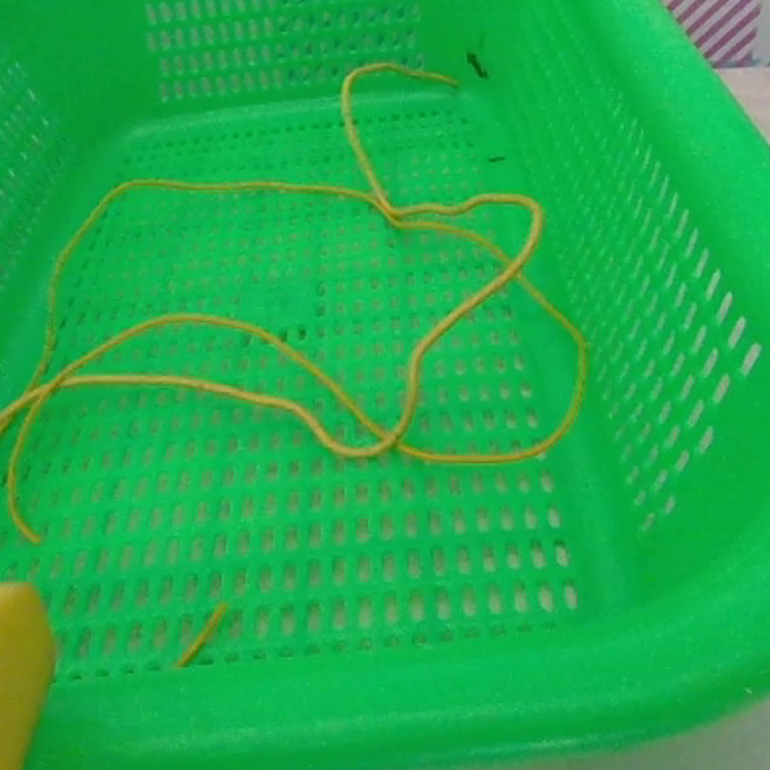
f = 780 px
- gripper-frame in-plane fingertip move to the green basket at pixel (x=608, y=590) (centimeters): 4 to the right, 7 down
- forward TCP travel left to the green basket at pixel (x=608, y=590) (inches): 3
